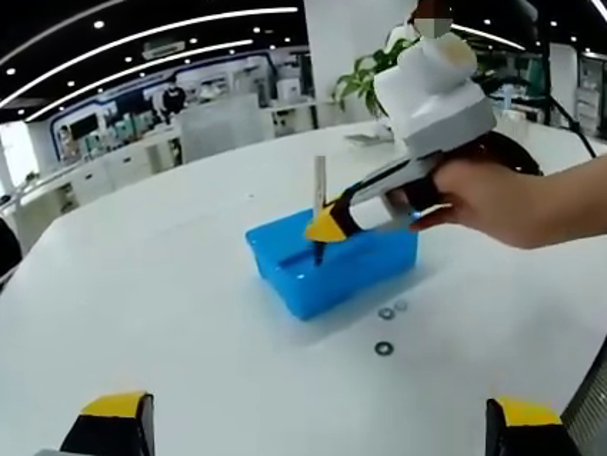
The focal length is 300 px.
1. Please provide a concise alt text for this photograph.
A person's hand guides a white robotic gripper with yellow-tipped jaws over a table in a bright indoor workspace.
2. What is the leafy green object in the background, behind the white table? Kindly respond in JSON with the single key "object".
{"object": "plant"}
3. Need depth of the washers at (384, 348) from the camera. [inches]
9.3
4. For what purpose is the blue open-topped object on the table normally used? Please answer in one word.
Storage
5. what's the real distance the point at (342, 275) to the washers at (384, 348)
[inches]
3.1
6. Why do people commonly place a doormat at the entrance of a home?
A doormat allows people to wipe dirt and moisture from their shoes before they enter.
